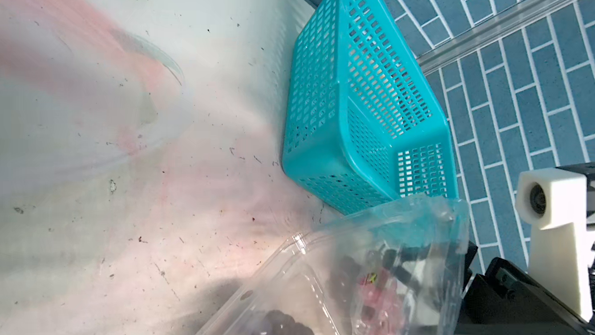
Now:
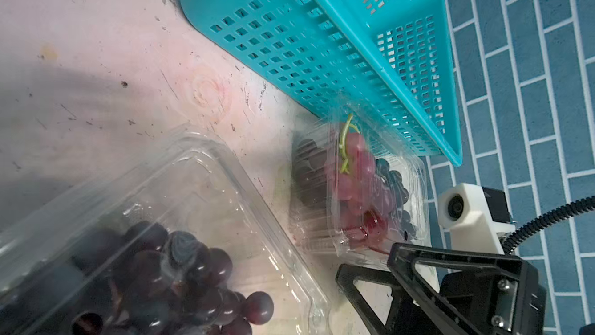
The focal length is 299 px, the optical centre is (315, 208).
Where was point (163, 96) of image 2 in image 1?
[270, 223]
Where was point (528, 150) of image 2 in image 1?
[526, 245]
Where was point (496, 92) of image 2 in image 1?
[496, 196]
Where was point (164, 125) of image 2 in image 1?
[270, 242]
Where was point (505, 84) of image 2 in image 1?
[502, 190]
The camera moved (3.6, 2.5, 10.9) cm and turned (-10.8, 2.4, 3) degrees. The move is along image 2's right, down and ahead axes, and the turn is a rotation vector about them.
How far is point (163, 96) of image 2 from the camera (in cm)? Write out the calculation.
Same point in image 1: (270, 223)
Lens distortion: small, but non-square pixels can throw off triangulation
Depth ~ 18.5 cm
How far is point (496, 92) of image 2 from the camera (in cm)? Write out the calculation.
Same point in image 1: (496, 196)
Lens distortion: small, but non-square pixels can throw off triangulation
Depth ~ 52.3 cm
